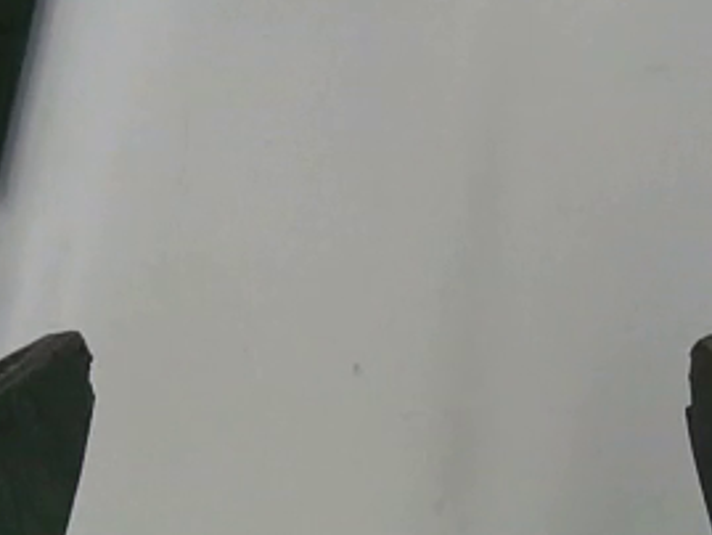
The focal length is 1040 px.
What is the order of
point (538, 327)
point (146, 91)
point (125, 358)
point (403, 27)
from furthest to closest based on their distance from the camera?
point (146, 91), point (125, 358), point (403, 27), point (538, 327)

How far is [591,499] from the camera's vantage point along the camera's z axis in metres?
0.43

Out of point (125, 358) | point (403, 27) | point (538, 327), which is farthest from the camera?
point (125, 358)

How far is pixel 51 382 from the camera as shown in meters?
0.14

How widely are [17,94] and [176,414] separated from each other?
272 mm

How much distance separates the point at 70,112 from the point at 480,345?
0.33m

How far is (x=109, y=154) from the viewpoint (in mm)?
637

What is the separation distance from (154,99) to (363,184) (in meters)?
0.17

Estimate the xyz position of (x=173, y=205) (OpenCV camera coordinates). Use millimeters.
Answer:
(-104, -36, 598)

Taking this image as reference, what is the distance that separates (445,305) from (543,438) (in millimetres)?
80

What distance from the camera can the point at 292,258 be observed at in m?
0.55

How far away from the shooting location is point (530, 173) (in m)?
0.49

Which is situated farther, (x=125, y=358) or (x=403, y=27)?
(x=125, y=358)

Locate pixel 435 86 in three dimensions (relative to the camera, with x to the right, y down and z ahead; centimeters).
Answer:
(4.1, -9.3, 52.8)

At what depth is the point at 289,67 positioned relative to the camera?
0.58 metres

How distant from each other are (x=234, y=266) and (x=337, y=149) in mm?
85

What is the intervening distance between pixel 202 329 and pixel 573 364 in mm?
210

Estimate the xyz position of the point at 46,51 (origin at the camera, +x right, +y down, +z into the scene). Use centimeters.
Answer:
(-20.7, -14.4, 69.5)

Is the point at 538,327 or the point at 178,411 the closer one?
the point at 538,327

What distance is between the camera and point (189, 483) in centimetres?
54.2

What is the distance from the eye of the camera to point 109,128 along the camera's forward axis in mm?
643

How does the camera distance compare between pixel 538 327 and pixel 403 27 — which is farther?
pixel 403 27

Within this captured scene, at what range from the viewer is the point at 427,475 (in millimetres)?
475
